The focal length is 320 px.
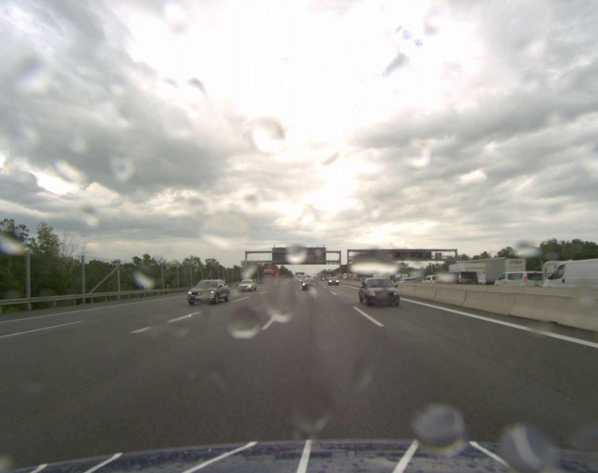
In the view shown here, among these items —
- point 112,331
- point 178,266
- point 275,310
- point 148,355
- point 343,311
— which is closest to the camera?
point 148,355

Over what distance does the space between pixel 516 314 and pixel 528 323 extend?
2.91 ft

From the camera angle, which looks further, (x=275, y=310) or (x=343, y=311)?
(x=275, y=310)

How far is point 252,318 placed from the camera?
504 inches

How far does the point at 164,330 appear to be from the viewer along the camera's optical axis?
1036 cm

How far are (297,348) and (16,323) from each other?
1442 centimetres

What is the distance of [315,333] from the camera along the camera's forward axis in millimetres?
8975

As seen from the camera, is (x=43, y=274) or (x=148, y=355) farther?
(x=43, y=274)

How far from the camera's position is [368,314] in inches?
487

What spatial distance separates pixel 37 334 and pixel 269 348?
8.73m

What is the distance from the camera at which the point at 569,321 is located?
8.03 metres

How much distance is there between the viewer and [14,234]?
59969 millimetres

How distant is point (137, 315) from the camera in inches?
606

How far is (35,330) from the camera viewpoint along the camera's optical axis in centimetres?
1153

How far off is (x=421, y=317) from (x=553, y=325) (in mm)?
3832

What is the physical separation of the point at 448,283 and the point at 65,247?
71.7m

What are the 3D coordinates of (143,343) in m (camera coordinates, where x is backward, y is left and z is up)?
(-8.45, 4.20, -2.88)

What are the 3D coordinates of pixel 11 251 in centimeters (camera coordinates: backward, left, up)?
(-5939, 5148, -294)

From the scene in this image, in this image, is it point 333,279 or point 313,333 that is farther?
point 333,279

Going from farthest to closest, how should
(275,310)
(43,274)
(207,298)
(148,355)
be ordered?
(43,274) → (207,298) → (275,310) → (148,355)

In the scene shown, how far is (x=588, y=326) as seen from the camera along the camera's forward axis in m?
7.45

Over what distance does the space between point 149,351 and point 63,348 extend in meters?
2.55

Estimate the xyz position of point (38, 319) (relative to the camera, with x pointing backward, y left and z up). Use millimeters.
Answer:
(-15194, 12344, -4008)
